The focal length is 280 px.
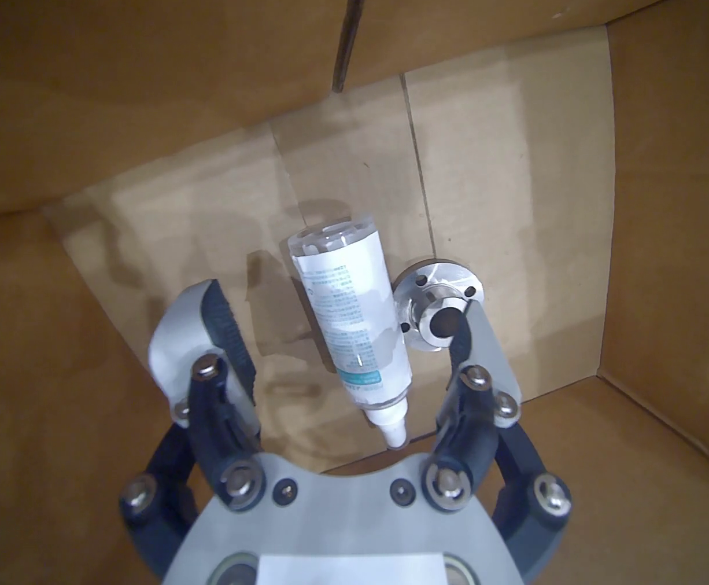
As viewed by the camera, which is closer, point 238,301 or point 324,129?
point 324,129

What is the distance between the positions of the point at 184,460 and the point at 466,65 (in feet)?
0.71

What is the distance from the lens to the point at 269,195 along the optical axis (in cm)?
16.0

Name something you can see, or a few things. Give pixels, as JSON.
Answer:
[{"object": "round metal flange", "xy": [436, 303]}, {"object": "clear bottle", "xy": [350, 313]}]

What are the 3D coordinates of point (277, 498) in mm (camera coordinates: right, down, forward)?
(-17, 46, 59)

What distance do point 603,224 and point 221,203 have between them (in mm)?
254

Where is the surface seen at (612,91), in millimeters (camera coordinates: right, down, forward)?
(159, -124, 159)

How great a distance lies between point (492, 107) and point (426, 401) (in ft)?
0.68

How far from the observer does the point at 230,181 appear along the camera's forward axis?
0.15 m

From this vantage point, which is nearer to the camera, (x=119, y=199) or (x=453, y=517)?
(x=453, y=517)

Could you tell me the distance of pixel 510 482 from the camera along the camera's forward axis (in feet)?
0.25

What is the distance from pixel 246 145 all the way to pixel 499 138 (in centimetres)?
14.5

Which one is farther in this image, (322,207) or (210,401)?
(322,207)

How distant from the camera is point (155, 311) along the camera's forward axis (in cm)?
17.4

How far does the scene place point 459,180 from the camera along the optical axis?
0.550 feet

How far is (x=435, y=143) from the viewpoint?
159mm

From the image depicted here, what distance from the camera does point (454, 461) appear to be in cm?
6.3

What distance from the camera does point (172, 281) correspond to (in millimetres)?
169
